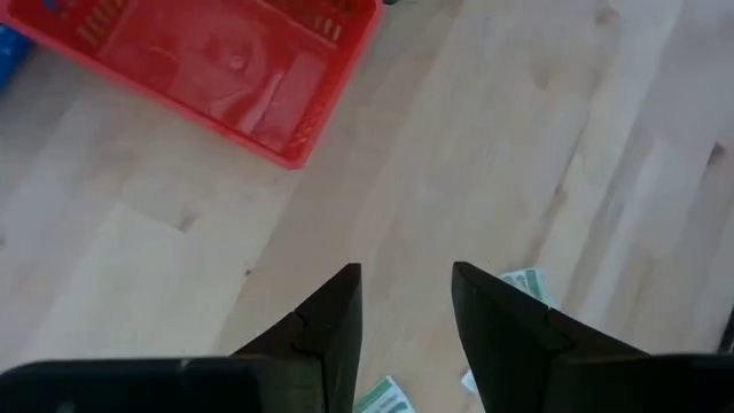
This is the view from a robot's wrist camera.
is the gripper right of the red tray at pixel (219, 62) Yes
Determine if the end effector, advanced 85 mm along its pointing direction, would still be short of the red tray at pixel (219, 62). Yes
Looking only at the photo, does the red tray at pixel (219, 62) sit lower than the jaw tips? No
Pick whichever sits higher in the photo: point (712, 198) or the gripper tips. Point (712, 198)
